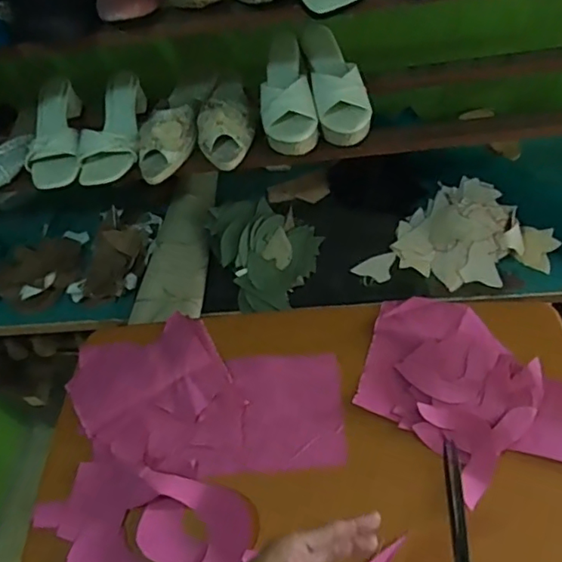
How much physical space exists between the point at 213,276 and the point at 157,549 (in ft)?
1.565

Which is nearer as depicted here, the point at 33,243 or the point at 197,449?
the point at 197,449

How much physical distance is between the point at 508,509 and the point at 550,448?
0.353ft

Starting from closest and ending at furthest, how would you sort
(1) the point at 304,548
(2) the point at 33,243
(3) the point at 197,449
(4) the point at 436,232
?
(1) the point at 304,548 < (3) the point at 197,449 < (4) the point at 436,232 < (2) the point at 33,243

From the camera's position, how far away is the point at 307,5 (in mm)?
679

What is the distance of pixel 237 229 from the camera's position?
101.9cm

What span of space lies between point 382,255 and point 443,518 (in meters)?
0.478

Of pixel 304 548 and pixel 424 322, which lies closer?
pixel 304 548

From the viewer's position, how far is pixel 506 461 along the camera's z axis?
696mm

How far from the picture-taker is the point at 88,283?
1.082 m

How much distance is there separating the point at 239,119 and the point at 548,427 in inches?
24.45

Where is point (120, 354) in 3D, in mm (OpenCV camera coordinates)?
(-249, 114, 873)

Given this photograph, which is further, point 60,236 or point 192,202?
point 60,236

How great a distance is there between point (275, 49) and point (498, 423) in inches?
25.69

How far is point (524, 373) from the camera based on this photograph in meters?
0.759

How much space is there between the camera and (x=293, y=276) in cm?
102.5

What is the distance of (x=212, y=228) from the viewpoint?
104.0 cm

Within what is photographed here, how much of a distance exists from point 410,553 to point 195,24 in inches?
27.95

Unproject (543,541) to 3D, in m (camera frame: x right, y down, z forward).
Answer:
(0.297, 0.295, 0.638)

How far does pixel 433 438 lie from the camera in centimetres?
73.7

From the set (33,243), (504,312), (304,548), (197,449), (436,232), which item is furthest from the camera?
(33,243)

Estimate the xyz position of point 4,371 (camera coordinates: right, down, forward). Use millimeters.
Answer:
(-696, 227, 1422)

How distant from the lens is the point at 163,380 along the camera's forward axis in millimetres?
836
